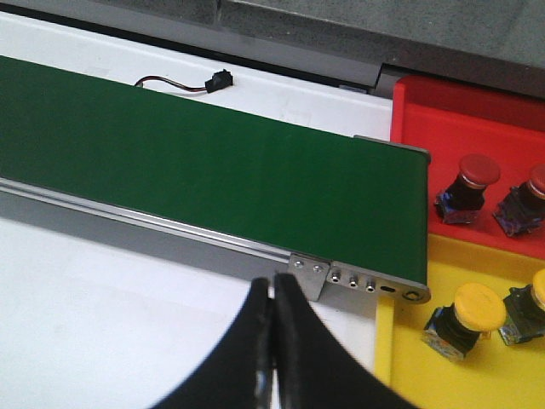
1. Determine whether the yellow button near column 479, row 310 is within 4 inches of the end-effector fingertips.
No
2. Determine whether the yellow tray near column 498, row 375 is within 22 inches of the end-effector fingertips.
Yes
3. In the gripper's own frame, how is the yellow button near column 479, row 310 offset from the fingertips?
5.9 inches to the right; 4.6 inches down; 6.5 inches forward
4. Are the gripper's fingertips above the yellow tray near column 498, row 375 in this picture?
Yes
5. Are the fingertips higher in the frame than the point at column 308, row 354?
Yes
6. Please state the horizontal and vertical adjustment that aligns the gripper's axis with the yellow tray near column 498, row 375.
7.4 inches to the right; 7.8 inches down
